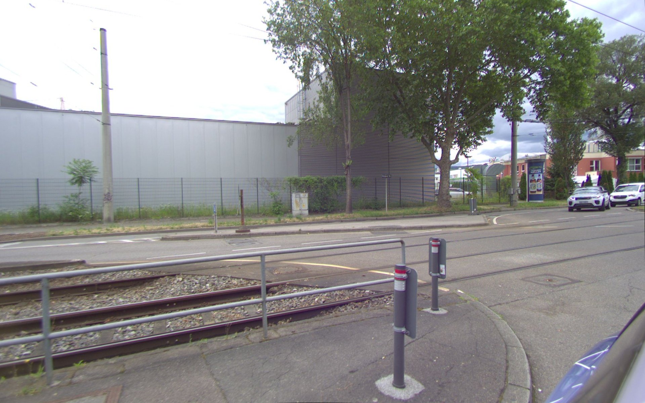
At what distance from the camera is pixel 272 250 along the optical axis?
9.11 meters

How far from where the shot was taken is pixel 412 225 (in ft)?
45.2

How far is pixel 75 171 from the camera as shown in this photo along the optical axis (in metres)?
19.6

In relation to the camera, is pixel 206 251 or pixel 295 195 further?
pixel 295 195

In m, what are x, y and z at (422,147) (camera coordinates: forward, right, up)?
(33.19, 10.37, 4.78)

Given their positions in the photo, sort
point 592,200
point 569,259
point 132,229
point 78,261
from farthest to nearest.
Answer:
point 592,200, point 132,229, point 78,261, point 569,259

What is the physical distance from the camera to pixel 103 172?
19398 mm

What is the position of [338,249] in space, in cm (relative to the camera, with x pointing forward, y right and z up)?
(913, 56, -135)

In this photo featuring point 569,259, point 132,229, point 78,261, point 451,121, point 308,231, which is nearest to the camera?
point 569,259

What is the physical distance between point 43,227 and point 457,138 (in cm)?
2999

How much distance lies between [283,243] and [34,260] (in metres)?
6.33

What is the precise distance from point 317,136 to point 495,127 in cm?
1566

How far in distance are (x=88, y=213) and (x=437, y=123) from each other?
27.2 meters

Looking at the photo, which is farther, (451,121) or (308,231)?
(451,121)

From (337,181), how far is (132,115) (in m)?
15.4

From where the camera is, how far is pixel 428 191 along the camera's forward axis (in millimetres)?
33589

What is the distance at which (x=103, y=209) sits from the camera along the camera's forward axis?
1942cm

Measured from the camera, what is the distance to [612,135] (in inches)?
1426

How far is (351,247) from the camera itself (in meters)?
9.22

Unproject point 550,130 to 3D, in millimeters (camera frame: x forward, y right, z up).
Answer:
(32360, 22532, 6255)

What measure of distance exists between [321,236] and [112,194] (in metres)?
18.1

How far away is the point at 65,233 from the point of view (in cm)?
1554
